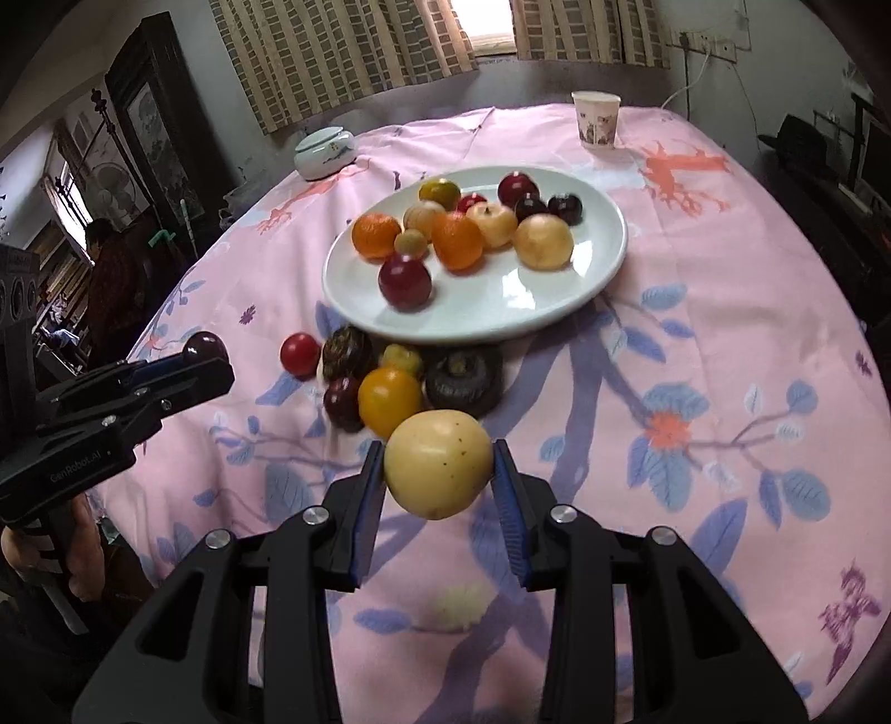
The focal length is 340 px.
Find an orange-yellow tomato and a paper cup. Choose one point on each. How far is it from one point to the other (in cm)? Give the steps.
Orange-yellow tomato: at (391, 395), depth ≈ 18.2 cm
Paper cup: at (595, 109), depth ≈ 33.3 cm
Difference in the image plane ≈ 43.2 cm
Depth difference = 33.3 - 18.2 = 15.1 cm
Straight-line distance = √(difference in the image plane² + depth difference²) = √(43.2² + 15.1²) = 45.8 cm
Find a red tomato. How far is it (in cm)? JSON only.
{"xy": [298, 355], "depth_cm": 23.5}
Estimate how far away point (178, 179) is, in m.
1.14
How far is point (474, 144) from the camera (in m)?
0.48
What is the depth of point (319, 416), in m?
0.22
